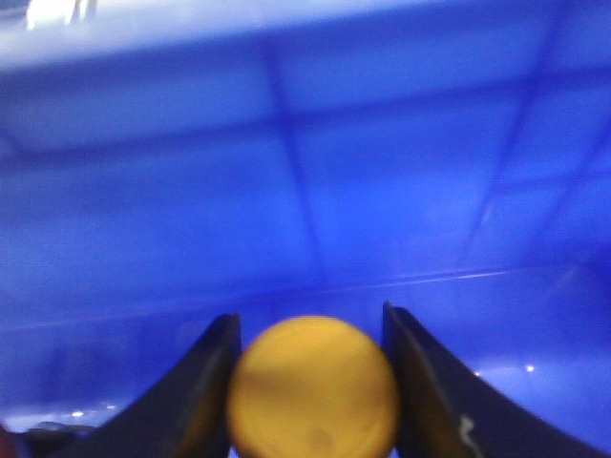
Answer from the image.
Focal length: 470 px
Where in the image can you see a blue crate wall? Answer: <287, 192>
